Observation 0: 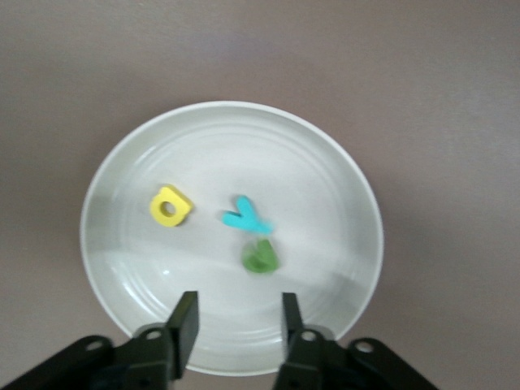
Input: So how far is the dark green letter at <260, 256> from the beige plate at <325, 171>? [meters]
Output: 0.078 m.
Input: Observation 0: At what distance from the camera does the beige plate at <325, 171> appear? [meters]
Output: 0.203 m.
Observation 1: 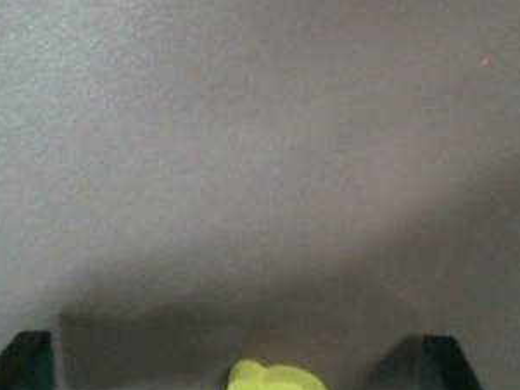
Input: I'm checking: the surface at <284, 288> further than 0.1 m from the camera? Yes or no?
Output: Yes.
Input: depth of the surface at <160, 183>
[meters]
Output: 0.149 m.
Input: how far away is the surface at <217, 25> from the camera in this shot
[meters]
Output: 0.138 m.
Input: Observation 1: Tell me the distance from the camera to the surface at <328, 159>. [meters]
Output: 0.144 m.
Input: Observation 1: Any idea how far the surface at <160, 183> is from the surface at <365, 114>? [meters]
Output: 0.047 m.
